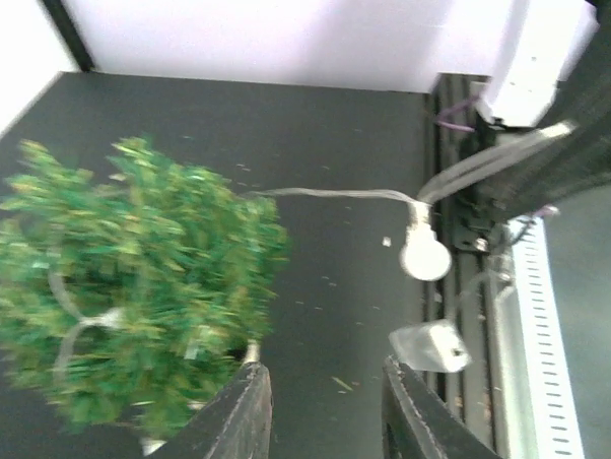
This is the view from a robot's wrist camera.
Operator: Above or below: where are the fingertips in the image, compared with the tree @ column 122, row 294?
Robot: below
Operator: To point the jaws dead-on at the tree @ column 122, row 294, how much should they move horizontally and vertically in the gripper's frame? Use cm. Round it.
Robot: left by 12, down by 5
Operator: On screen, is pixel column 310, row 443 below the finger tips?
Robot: yes
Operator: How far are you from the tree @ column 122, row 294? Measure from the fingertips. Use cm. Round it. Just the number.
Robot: 17
